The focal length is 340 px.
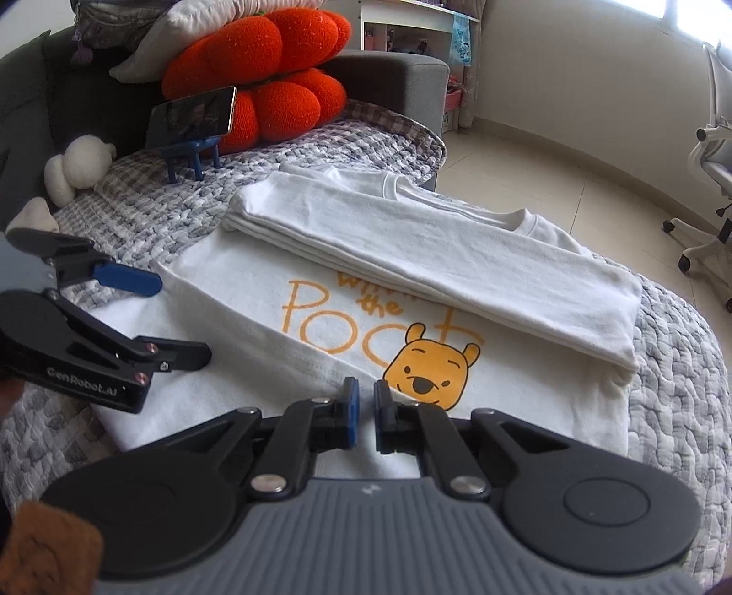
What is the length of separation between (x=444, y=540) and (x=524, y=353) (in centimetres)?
17.8

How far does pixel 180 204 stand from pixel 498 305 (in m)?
0.355

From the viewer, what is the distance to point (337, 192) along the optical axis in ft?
1.022

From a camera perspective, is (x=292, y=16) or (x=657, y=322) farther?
(x=292, y=16)

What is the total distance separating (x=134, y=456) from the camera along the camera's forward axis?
5.6cm

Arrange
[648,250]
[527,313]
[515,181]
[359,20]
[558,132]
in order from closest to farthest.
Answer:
[527,313] → [359,20] → [648,250] → [515,181] → [558,132]

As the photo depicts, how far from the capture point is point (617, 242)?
1056mm

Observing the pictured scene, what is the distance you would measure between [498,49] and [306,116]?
1.733 metres

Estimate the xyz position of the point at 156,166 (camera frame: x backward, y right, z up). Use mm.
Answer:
(-448, -348, 225)

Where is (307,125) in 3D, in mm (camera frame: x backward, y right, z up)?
(-504, -100, 295)

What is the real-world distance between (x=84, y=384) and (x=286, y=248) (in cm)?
18.7

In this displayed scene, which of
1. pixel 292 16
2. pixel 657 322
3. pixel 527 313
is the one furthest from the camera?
pixel 292 16

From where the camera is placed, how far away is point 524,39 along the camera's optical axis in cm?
132.2

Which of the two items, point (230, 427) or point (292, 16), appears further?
point (292, 16)

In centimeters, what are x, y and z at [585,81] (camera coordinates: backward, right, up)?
(-127.0, 118.7, 121.1)

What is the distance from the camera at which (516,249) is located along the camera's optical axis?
0.257m

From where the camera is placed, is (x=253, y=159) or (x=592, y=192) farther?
(x=592, y=192)

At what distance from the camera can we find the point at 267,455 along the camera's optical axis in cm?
6.6

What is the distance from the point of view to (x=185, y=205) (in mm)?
340

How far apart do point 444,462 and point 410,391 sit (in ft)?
0.390

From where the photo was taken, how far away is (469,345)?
0.675ft

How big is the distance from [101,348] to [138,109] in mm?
727

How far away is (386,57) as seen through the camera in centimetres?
53.8
